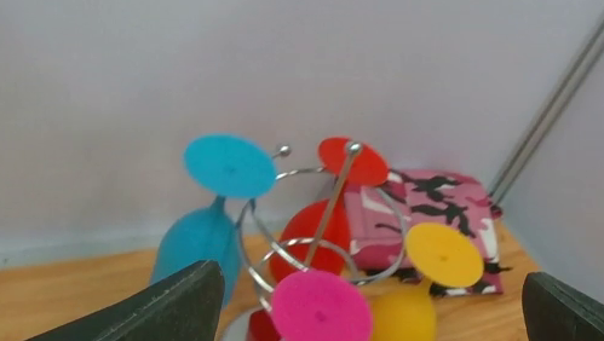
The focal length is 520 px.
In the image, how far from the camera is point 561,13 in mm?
759

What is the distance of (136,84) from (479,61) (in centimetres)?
47.7

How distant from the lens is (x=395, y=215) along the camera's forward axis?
29.73 inches

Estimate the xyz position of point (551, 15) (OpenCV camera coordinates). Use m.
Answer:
(0.371, -0.233, 0.753)

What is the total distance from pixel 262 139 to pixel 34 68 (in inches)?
10.29

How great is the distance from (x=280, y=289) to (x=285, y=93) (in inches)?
13.15

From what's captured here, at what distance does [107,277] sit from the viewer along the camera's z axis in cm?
62.9

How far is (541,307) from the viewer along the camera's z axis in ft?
0.40

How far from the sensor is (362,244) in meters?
0.73

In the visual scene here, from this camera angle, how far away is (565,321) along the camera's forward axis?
106 mm

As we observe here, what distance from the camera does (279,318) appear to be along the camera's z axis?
35.3 centimetres

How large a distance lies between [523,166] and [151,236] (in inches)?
26.50

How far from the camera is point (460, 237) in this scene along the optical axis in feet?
1.55

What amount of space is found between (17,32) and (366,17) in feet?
1.15

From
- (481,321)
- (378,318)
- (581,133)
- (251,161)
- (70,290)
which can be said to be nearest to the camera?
(251,161)

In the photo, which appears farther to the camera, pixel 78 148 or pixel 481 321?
pixel 481 321

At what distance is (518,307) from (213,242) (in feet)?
1.77

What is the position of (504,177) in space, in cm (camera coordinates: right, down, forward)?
(39.7, 1.2, 98.8)

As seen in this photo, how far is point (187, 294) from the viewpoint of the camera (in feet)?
0.41

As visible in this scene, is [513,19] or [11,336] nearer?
[11,336]

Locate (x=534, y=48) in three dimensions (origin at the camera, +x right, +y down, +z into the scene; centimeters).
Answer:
(36.2, -19.1, 78.9)

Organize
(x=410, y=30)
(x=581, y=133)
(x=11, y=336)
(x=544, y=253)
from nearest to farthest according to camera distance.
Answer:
(x=11, y=336) < (x=410, y=30) < (x=581, y=133) < (x=544, y=253)

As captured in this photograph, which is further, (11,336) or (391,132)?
(391,132)
